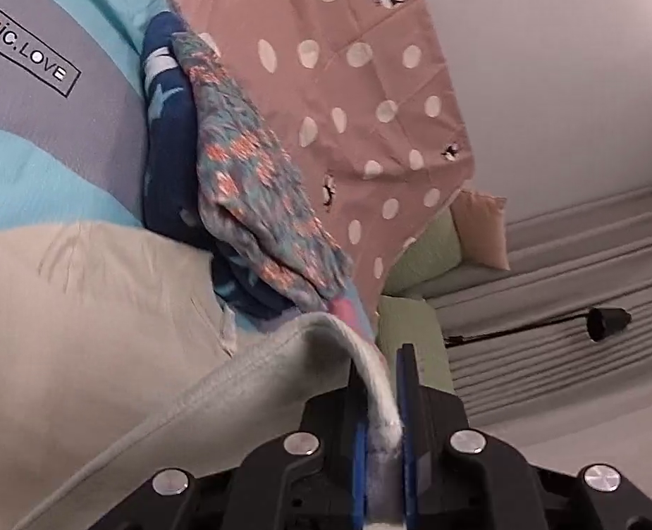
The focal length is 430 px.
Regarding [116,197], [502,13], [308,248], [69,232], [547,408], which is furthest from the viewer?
[547,408]

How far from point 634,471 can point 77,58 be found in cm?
181.4

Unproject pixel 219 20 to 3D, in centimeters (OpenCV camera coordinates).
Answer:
(-19.0, -40.2, 62.4)

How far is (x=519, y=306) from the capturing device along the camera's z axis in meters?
1.679

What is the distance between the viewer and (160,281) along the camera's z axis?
0.326 meters

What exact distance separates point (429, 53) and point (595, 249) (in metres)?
1.170

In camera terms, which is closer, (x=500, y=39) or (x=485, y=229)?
(x=500, y=39)

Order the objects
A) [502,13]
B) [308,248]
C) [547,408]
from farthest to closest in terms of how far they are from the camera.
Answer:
[547,408], [502,13], [308,248]

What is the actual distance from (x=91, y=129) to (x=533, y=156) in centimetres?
167.3

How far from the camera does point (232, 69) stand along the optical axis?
0.665 meters

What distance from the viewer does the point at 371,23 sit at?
0.998 metres

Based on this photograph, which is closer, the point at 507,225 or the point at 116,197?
the point at 116,197

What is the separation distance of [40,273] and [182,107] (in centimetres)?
19.9

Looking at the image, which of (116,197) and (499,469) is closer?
(499,469)

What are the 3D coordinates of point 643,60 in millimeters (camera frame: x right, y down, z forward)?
(1206, -796, 1197)

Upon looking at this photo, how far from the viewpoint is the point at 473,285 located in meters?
1.830

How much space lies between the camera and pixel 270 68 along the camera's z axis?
776mm

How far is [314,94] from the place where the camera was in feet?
3.105

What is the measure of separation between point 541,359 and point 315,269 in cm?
144.5

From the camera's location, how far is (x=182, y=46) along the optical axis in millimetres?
421

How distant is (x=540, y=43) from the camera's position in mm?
1189

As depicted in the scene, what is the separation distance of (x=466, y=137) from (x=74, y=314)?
1440 millimetres

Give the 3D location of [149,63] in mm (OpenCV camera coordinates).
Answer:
(-208, -223, 427)
